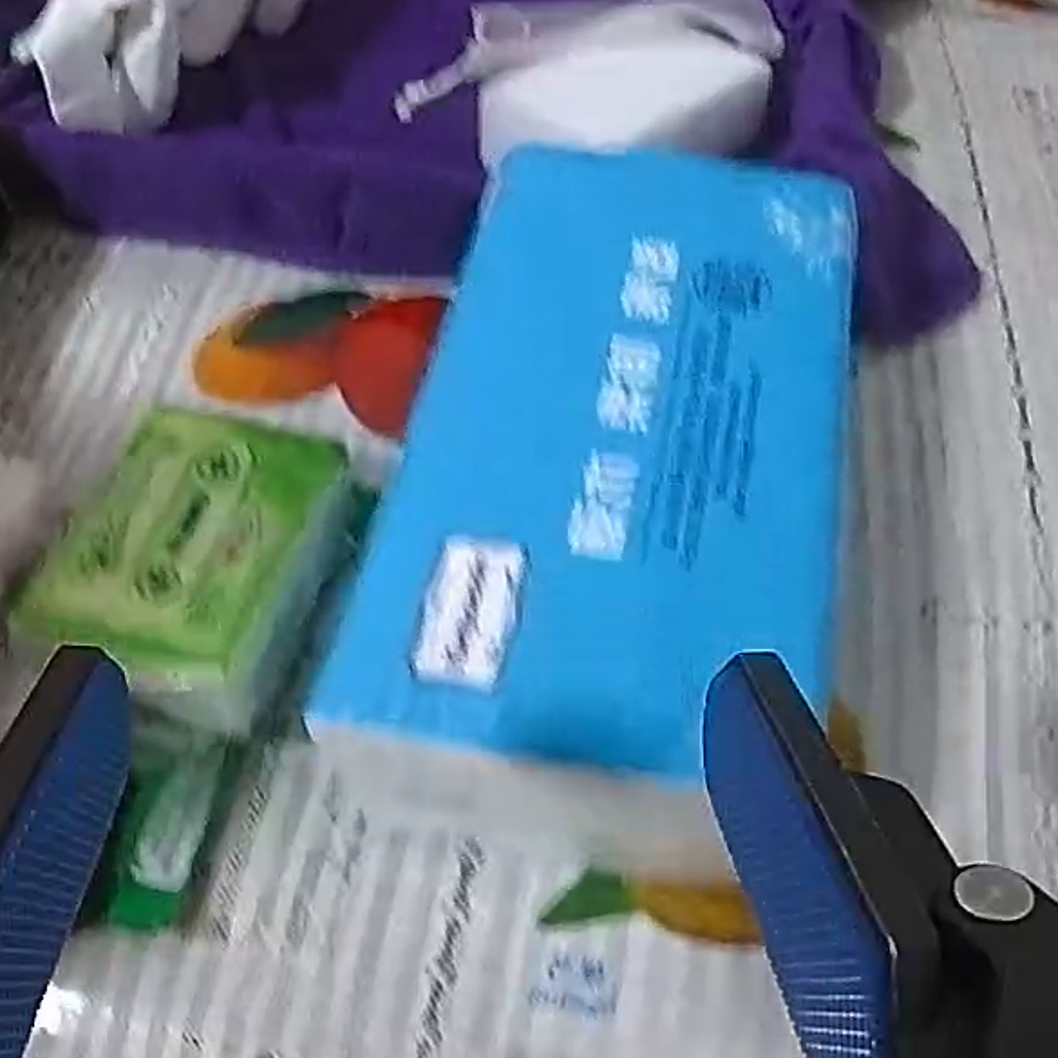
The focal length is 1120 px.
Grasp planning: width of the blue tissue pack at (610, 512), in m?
0.08 m
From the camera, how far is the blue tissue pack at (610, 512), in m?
0.19 m
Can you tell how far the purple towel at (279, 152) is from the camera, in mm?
312 mm
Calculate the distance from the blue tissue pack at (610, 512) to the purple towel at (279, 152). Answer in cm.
16 cm
